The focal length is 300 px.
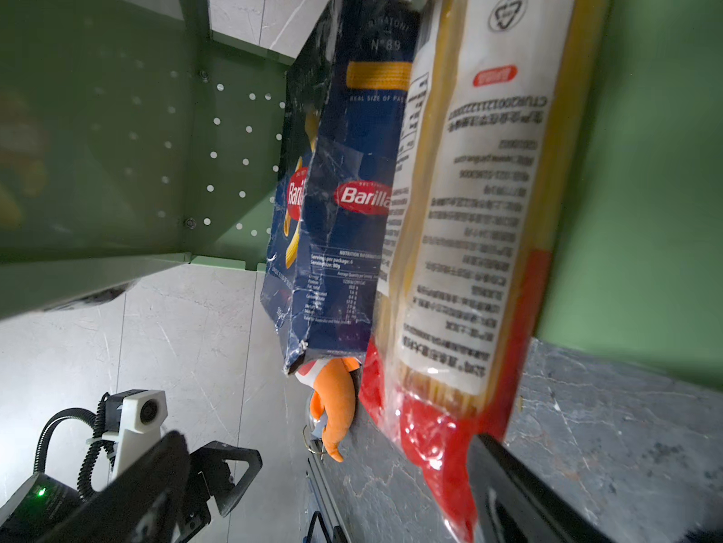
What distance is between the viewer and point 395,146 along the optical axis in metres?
0.16

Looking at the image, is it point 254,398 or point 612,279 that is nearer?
point 612,279

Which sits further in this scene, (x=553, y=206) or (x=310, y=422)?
(x=310, y=422)

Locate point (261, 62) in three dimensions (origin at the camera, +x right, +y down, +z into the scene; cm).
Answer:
(-10.2, -19.7, 29.7)

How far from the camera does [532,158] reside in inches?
4.05

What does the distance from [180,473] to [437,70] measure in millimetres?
160

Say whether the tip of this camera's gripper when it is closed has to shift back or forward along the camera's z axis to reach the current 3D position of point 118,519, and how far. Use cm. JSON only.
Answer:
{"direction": "back", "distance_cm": 3.6}

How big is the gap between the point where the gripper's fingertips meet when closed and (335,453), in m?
0.47

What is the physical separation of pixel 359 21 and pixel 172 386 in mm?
692

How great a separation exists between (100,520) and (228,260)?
246 millimetres

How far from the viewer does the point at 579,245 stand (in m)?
0.10

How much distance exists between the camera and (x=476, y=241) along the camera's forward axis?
0.11m

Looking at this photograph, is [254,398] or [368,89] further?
[254,398]

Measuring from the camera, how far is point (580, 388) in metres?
0.22

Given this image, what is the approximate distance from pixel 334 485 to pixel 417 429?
56.4cm

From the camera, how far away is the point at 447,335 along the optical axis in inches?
4.36

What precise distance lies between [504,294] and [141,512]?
4.49 inches

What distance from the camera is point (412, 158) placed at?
0.14 m

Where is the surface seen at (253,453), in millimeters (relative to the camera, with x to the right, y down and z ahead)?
(-107, 166, 286)

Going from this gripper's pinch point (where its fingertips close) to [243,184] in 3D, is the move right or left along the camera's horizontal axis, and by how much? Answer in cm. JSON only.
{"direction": "left", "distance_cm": 10.9}

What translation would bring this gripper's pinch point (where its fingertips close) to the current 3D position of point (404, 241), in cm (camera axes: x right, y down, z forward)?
(2.9, -6.2, 3.7)

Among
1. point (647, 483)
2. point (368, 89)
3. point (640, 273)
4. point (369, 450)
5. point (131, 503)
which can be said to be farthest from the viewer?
point (369, 450)

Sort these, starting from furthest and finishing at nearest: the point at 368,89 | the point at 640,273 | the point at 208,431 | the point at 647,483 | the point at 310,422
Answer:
the point at 208,431, the point at 310,422, the point at 647,483, the point at 368,89, the point at 640,273

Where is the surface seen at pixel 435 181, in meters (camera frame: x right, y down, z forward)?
(0.027, -0.031, 0.118)

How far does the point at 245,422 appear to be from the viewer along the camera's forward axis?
26.42 inches

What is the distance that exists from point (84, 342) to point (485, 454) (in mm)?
731

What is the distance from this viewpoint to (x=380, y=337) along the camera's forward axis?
148 mm
